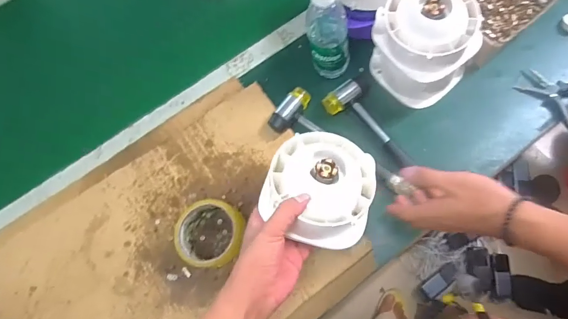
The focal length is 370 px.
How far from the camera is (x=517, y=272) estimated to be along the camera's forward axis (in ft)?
3.420

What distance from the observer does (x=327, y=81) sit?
2.049ft

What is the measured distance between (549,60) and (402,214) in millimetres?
432

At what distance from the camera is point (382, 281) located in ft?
4.000

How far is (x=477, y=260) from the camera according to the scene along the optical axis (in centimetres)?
110.4

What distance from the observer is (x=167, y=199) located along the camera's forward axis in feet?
2.010

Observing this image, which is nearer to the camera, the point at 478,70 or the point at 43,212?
the point at 478,70

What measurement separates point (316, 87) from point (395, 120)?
0.145 meters

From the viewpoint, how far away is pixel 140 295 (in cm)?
57.9

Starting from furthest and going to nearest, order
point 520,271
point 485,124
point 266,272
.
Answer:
1. point 520,271
2. point 485,124
3. point 266,272

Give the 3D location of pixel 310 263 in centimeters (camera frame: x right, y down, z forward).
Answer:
(4.1, 14.8, 53.5)

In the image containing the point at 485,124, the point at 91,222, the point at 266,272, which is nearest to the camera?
the point at 266,272

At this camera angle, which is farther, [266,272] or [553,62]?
[553,62]

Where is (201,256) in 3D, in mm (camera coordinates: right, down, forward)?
(-119, 143, 586)

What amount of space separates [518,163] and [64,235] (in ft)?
4.289

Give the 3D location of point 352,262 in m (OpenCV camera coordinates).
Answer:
(0.096, 0.143, 0.511)

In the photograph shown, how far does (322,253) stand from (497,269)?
0.836 meters

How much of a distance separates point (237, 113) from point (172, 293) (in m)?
0.288

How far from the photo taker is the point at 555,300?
964mm

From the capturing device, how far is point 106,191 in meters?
0.635

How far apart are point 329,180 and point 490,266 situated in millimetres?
929

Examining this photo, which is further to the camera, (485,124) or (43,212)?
(43,212)

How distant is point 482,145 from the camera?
0.552 metres
